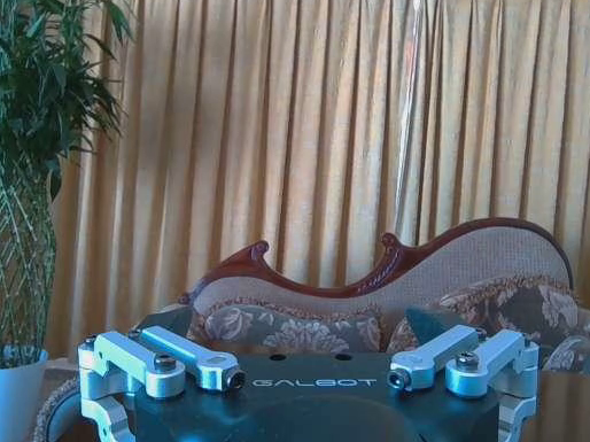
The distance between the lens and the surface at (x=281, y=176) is 2533 mm.
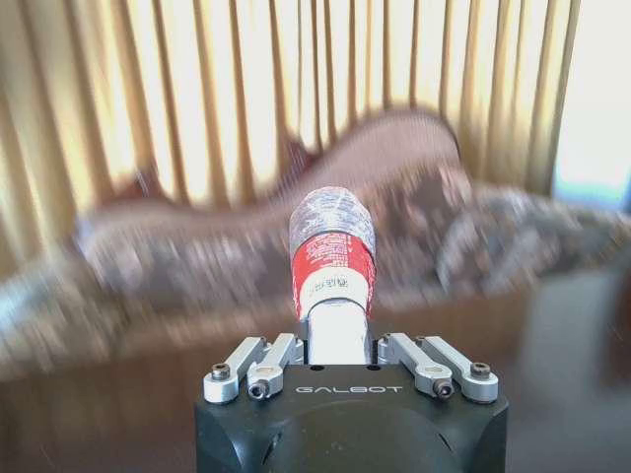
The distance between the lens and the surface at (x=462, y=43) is 2258 mm.
